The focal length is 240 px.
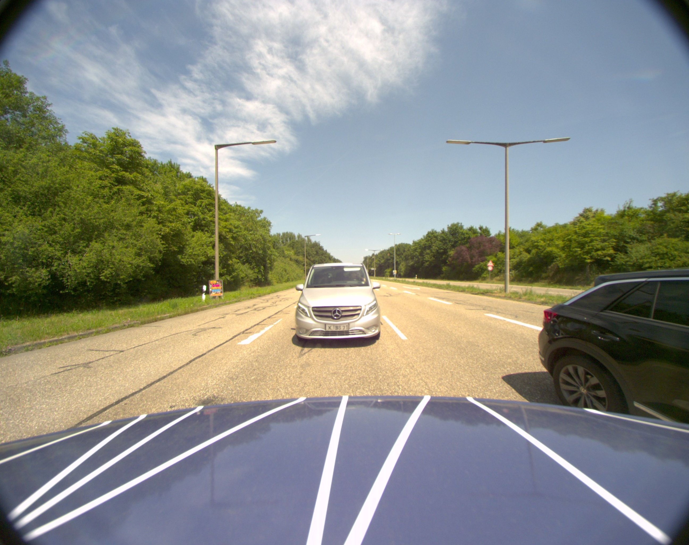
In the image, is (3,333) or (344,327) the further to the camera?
(3,333)

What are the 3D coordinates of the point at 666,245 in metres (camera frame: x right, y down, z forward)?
(26.16, -2.40, 19.74)

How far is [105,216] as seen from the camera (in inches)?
441

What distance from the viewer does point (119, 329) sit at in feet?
23.3

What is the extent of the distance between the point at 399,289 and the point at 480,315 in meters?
14.3

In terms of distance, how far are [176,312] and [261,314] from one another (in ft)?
10.4

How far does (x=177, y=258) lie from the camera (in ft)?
47.8

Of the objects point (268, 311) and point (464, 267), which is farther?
point (464, 267)

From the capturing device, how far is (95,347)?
5.88m

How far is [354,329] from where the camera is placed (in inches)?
188

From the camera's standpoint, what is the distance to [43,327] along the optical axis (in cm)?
714

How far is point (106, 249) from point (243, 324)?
20.6 feet

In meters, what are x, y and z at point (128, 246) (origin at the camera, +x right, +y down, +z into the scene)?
(-9.86, -1.30, 10.97)

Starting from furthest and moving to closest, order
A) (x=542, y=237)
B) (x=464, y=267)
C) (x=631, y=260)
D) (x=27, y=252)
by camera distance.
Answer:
(x=464, y=267) > (x=542, y=237) > (x=631, y=260) > (x=27, y=252)

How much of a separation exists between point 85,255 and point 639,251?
3727 cm

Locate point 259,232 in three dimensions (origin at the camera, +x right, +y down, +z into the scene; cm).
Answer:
(-1114, -549, 3106)

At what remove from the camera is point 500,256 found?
38983 millimetres

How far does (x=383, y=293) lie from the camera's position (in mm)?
18985

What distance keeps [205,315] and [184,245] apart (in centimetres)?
773

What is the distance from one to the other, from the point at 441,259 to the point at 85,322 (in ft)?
214

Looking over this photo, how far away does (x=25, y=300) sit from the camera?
969cm

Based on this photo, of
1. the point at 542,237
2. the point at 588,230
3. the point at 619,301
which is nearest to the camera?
the point at 619,301

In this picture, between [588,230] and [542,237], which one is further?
[542,237]
